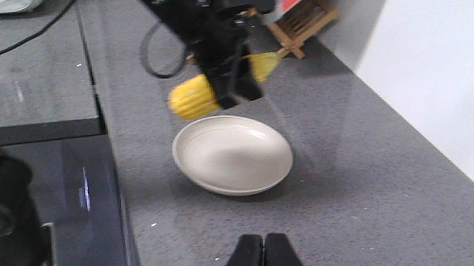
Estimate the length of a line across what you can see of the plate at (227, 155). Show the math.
Real span ~ 19.3 cm
Endpoints: (173, 155), (292, 155)
Span in pixels = 292 - 173 = 119 px
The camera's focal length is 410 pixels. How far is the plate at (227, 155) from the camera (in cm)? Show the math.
Depth = focal length * real span / span in pixels = 410 * 19.3 / 119 = 66.5 cm
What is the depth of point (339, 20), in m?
1.031
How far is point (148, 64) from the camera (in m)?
0.882
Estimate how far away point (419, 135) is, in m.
0.839
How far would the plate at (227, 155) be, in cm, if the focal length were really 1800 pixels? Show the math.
Depth = focal length * real span / span in pixels = 1800 * 19.3 / 119 = 291.9 cm
